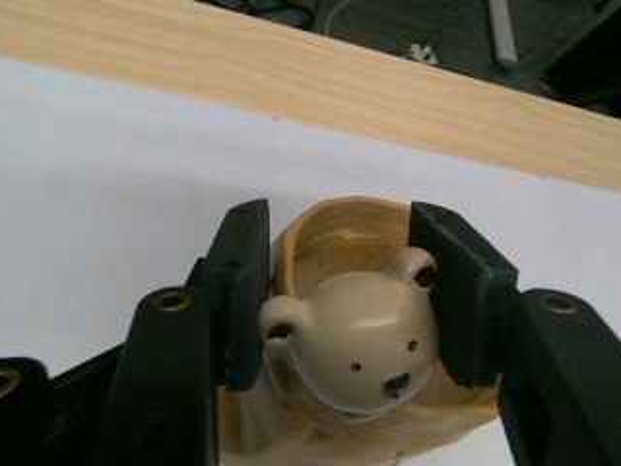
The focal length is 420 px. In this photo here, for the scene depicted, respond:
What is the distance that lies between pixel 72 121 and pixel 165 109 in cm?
4.7

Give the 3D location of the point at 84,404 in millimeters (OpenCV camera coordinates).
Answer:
(-35, 26, 64)

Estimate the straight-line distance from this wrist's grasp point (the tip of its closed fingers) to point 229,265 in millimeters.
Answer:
40

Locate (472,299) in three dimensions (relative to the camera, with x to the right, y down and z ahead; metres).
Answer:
(0.030, 0.013, 0.079)

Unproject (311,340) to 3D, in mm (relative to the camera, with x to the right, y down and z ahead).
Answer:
(0, 21, 82)

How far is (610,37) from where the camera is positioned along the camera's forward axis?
3.791ft

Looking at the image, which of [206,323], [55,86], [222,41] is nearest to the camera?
[206,323]

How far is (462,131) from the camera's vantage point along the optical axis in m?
0.330

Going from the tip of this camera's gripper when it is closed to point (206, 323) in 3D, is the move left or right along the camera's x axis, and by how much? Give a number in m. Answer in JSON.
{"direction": "left", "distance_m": 0.026}

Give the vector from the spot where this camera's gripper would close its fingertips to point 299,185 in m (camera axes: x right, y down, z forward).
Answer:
(-0.016, -0.029, 0.133)

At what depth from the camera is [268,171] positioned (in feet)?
0.791

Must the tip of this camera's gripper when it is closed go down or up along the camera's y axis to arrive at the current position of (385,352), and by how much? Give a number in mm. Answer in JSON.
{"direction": "down", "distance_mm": 21}

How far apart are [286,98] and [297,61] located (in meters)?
0.035

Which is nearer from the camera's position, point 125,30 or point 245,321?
point 245,321

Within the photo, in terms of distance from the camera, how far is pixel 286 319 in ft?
0.270

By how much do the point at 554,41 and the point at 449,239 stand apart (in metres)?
1.782

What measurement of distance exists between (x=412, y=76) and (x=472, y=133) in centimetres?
6.5

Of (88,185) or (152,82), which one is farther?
(152,82)

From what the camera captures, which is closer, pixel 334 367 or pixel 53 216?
pixel 334 367

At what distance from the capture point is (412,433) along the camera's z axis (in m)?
0.098

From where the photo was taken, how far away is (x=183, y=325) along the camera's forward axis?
0.067 m

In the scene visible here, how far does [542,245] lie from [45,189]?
29.8 centimetres

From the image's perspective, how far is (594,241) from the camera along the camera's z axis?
301mm

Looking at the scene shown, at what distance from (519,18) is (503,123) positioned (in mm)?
1442

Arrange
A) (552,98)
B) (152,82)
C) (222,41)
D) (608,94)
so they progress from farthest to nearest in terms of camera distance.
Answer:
1. (552,98)
2. (608,94)
3. (222,41)
4. (152,82)

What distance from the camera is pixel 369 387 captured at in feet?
0.270

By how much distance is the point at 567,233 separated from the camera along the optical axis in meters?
0.296
